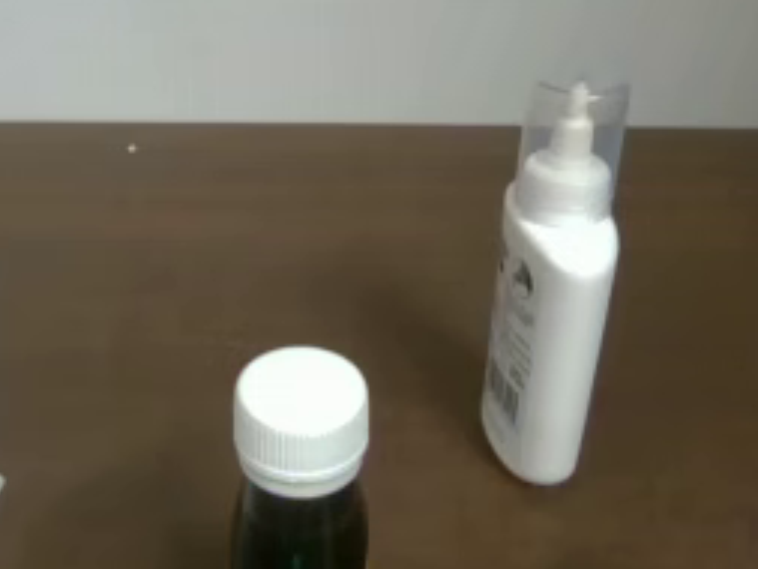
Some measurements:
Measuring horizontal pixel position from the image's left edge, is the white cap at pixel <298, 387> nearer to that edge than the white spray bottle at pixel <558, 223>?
yes

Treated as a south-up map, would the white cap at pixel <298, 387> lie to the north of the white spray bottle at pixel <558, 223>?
yes

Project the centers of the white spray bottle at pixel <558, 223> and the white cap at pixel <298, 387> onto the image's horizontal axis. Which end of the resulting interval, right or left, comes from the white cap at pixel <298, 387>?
left

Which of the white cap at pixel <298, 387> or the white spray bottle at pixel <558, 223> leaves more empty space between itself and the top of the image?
the white cap

